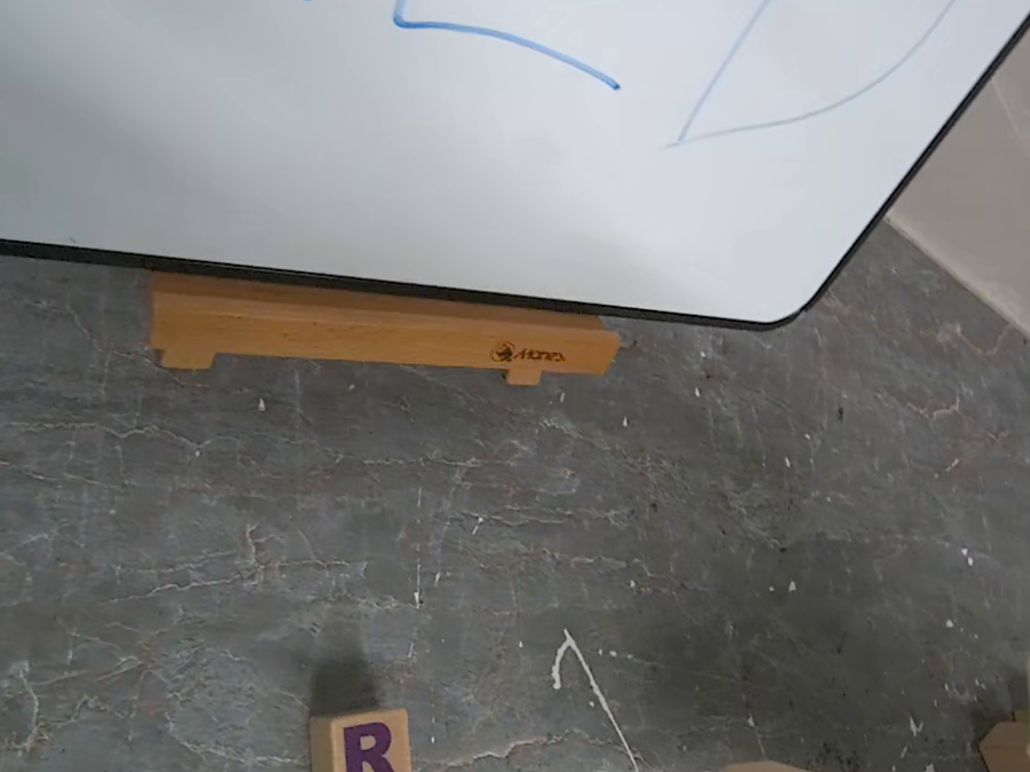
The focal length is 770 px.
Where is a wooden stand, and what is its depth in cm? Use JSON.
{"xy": [210, 317], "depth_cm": 25.6}
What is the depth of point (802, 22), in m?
0.27
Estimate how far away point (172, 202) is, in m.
0.25
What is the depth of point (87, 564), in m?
0.28
